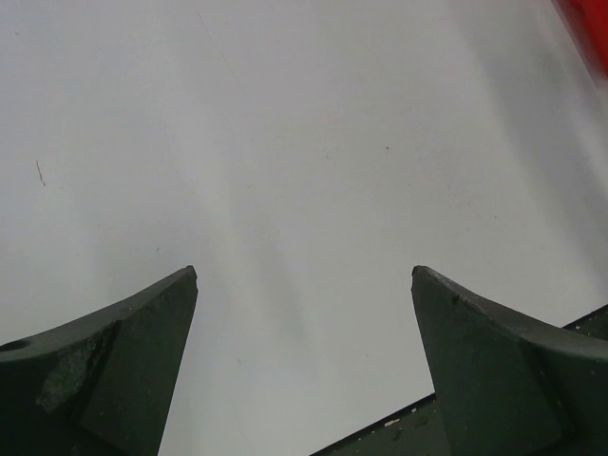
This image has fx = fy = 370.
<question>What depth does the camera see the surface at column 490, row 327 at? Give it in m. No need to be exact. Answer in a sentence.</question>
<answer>The surface at column 490, row 327 has a depth from the camera of 0.09 m.</answer>
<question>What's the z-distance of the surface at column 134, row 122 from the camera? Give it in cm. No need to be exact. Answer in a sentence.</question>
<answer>The surface at column 134, row 122 sits 36 cm from the camera.</answer>
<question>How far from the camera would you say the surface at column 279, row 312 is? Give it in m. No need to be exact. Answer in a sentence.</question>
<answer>The depth of the surface at column 279, row 312 is 0.35 m.</answer>
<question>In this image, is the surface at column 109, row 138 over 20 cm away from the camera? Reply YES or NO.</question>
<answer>YES</answer>
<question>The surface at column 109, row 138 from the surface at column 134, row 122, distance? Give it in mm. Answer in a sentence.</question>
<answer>The distance separating the surface at column 109, row 138 and the surface at column 134, row 122 is roughly 28 mm.</answer>
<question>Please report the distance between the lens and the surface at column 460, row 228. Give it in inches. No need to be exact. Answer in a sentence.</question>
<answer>Seen from the camera, the surface at column 460, row 228 lies at a depth of 16 in.</answer>
